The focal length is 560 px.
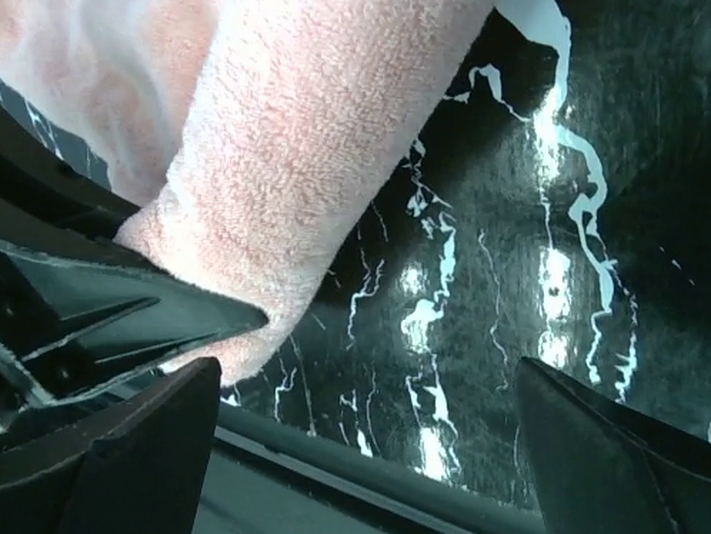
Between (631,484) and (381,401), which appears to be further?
(381,401)

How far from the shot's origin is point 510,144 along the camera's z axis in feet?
0.559

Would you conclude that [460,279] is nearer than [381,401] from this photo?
Yes

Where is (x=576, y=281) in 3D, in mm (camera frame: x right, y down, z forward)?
(68, 5, 169)

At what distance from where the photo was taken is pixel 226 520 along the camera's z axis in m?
0.377

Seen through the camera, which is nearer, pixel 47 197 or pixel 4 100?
pixel 47 197

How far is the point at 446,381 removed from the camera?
0.215 metres

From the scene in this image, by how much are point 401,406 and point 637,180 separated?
0.432 feet

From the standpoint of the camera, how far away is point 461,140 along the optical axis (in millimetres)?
181

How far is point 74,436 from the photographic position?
0.092 meters

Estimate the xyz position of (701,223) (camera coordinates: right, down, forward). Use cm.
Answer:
(9.0, -1.1, 14.2)

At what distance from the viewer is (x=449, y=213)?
0.192 metres

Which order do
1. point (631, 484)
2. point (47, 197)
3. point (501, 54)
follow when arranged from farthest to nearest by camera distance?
point (47, 197), point (501, 54), point (631, 484)

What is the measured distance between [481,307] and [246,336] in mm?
83

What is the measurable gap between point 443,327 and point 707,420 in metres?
0.089

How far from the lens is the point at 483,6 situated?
132 mm

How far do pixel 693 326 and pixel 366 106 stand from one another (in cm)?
10.7

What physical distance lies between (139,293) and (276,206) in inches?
2.32

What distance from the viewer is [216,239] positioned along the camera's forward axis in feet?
0.554

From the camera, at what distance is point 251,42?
5.62 inches

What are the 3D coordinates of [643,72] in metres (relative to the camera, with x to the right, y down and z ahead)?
(0.073, -0.049, 0.141)

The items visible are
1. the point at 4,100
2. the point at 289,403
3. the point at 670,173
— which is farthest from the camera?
the point at 4,100

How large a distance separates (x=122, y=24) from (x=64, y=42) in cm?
4.9
